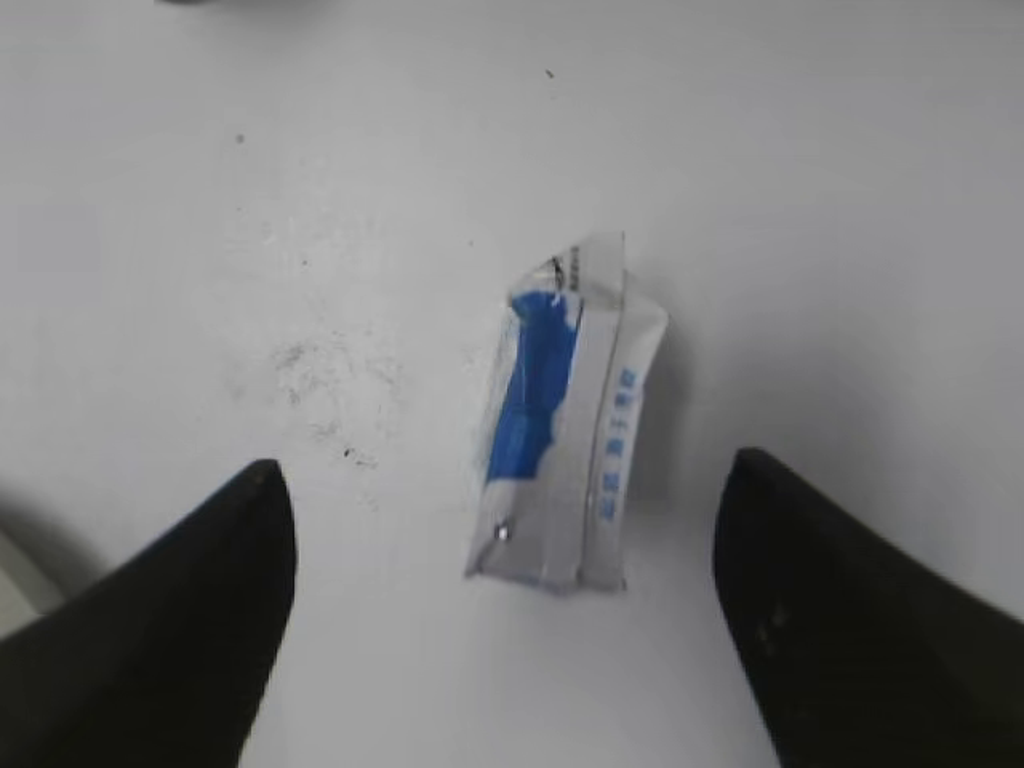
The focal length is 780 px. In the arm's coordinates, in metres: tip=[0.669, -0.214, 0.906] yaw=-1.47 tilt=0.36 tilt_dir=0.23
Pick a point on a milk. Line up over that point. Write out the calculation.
Milk: at (560, 423)
Where the gripper would land: (514, 460)
Gap right in the picture ≈ 0.010 m
Gap up in the picture ≈ 0.007 m
Picture right, in the arm's axes = (cos(yaw), sin(yaw)) = (cos(-1.47), sin(-1.47)) = (0.101, -0.995)
Picture up, in the arm's axes = (-sin(yaw), cos(yaw)) = (0.995, 0.101)
Move = gap right · picture right + gap up · picture up = 0.010 · (0.101, -0.995) + 0.007 · (0.995, 0.101) = (0.008, -0.009) m
New position = tip + move = (0.669, -0.214) + (0.008, -0.009) = (0.677, -0.223) m
Length of the move = √(0.008² + (-0.009)²) = 0.012 m
Lined up before moving (within 0.02 m)? 0.012 < 0.02, so yes
